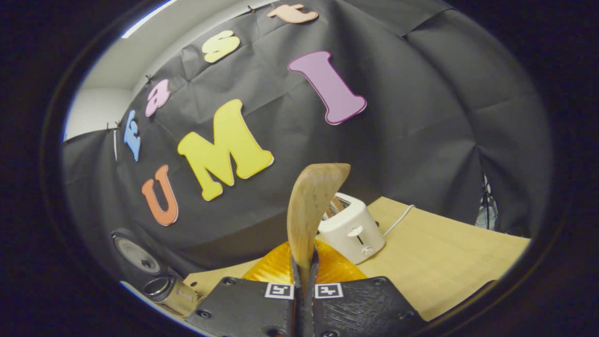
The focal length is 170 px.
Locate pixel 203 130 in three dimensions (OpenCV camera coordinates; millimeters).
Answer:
(-373, -172, 567)

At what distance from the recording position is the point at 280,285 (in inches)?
2.59

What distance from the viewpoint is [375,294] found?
0.171 ft

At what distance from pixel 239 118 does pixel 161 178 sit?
1.712 ft

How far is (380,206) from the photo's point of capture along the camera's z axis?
0.565 metres

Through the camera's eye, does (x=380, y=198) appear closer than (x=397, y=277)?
No

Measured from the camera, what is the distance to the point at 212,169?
0.570 metres

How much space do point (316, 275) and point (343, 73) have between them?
60.7cm

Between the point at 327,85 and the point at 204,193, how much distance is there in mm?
627

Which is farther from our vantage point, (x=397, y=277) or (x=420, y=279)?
(x=397, y=277)

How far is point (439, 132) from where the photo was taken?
1.423 ft

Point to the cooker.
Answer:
(174,293)

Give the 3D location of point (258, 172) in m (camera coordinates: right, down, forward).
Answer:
(-0.135, 0.015, 0.550)

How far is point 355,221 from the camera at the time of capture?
314mm

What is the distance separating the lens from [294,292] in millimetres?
61

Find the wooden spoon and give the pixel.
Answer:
(310, 208)

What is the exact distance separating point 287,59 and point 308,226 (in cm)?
65.3

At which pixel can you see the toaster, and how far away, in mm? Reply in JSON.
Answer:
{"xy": [351, 229], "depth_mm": 311}

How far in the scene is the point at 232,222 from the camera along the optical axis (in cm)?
57.8

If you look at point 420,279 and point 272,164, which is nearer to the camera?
point 420,279
